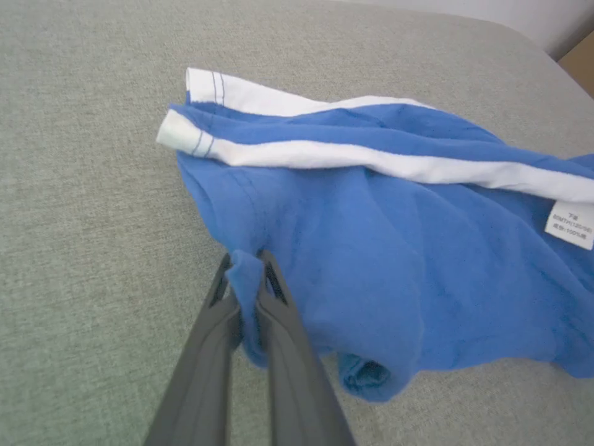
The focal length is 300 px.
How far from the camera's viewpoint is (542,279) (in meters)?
0.181

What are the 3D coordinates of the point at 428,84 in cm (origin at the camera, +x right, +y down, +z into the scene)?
(12.2, -13.0, 29.8)

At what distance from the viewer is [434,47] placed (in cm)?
34.0

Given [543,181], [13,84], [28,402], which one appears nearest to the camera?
[28,402]

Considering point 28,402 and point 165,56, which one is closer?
point 28,402

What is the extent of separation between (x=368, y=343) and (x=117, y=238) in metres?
0.117

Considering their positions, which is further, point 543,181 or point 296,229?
point 543,181

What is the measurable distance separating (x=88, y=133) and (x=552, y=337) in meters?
0.280

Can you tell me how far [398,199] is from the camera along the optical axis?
0.541ft

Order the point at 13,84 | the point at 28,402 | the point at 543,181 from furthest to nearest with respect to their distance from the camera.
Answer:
the point at 543,181 → the point at 13,84 → the point at 28,402

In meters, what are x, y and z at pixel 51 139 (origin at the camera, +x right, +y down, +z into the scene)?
(-0.132, -0.045, 0.148)

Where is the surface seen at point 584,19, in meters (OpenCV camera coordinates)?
(0.656, -0.464, 0.718)

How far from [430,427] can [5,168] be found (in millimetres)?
245

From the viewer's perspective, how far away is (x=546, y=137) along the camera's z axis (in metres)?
0.336

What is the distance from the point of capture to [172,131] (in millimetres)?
134

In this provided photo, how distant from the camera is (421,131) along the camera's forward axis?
213mm

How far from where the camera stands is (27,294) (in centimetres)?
11.3

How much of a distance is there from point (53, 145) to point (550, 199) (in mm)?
296

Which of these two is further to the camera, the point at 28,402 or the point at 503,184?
the point at 503,184

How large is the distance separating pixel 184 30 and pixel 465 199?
22.6 cm

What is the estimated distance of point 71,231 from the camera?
5.09 inches

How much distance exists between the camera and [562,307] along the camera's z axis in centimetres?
18.0

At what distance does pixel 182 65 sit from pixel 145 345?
0.181 metres
